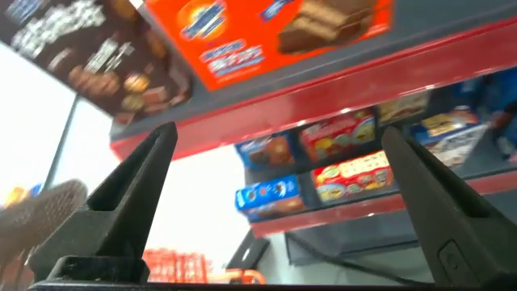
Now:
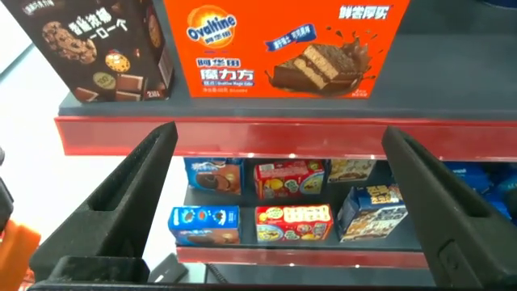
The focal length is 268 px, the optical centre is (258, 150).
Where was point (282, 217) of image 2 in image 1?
[339, 174]
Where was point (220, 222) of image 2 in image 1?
[280, 194]
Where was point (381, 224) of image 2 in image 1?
[450, 154]
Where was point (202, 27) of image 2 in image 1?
[194, 23]
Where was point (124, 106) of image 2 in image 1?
[157, 118]
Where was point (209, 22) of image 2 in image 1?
[199, 16]
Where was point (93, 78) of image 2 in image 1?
[122, 104]
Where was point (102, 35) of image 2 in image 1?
[116, 63]
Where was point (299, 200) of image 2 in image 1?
[353, 151]
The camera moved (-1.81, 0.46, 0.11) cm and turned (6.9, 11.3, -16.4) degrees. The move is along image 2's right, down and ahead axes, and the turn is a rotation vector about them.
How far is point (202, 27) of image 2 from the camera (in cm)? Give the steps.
Match in image 1: (194, 23)
Lens distortion: small
Corrected for the turn = (194, 23) rotated by (-6.9, -11.3, 16.4) degrees = (176, 35)
Parallax in x = 176 − 202 = -26 px
Pixels from centre = 176 − 258 = -82 px
Depth = (focal length × move right − pixels from centre × move ahead) ÷ parallax = (268 × (-1.81) − (-82) × 0.11) ÷ (-26) = (-485.08 − (-9.02)) ÷ (-26) = -476.06 ÷ (-26) = 18.3 cm
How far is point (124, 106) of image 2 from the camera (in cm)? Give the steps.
Match in image 1: (157, 118)
Lens distortion: small
Corrected for the turn = (157, 118) rotated by (-6.9, -11.3, 16.4) degrees = (104, 111)
Parallax in x = 104 − 124 = -20 px
Pixels from centre = 104 − 258 = -154 px
Depth = (focal length × move right − pixels from centre × move ahead) ÷ parallax = (268 × (-1.81) − (-154) × 0.11) ÷ (-20) = (-485.08 − (-16.94)) ÷ (-20) = -468.14 ÷ (-20) = 23.4 cm
